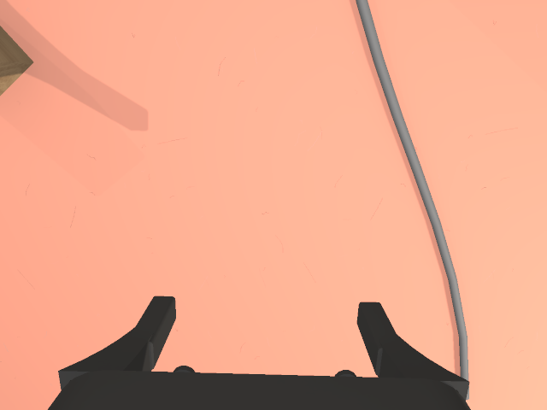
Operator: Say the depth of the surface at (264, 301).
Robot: 21.6 cm
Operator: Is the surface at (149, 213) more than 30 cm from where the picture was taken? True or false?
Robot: false
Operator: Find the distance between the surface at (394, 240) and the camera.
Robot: 20.2 cm
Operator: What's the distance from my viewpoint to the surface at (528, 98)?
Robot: 17.6 cm
